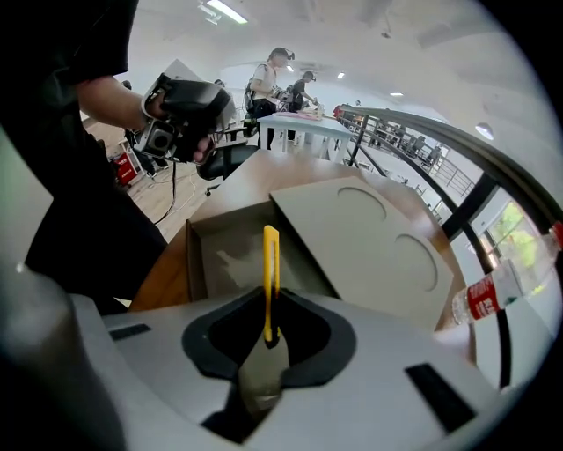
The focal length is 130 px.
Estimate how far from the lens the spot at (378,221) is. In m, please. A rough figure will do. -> 0.14 m
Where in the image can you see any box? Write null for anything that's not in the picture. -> (208,255)
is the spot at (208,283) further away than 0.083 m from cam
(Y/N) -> Y
